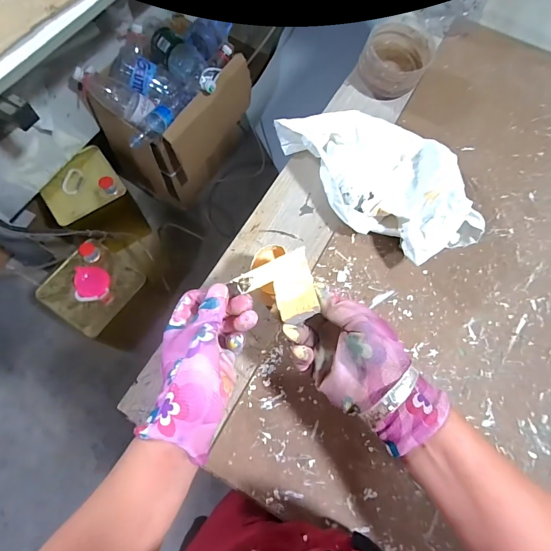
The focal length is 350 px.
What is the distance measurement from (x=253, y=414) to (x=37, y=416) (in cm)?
125.9

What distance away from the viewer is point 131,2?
112.2 cm

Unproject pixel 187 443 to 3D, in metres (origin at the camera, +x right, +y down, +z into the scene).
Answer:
(-0.068, 0.131, 0.275)

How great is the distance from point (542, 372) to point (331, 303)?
12.54 inches

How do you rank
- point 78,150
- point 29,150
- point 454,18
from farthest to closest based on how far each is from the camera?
point 78,150 > point 29,150 > point 454,18

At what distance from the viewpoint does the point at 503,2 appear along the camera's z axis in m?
0.68

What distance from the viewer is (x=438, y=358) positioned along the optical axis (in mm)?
427

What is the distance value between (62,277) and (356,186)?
3.257 feet

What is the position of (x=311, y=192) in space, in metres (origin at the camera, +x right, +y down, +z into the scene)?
(0.052, -0.120, 0.508)

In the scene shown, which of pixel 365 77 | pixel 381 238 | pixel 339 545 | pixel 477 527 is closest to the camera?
pixel 477 527

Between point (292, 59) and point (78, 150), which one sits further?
point (292, 59)

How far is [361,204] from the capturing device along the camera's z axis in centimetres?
45.8

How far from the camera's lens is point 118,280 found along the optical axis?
3.622ft

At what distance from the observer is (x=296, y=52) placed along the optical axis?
152.7 centimetres

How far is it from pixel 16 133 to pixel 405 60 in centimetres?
103.7

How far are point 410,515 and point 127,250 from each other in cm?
137.7

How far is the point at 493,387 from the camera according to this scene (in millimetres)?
417

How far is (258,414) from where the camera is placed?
39.5 cm

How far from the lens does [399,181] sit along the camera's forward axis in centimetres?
47.7

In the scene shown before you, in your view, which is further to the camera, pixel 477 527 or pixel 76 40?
pixel 76 40

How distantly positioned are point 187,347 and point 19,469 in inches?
53.83

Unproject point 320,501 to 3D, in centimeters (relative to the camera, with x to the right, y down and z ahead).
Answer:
(4.7, 23.6, 36.8)

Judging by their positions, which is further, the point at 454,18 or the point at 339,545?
the point at 454,18
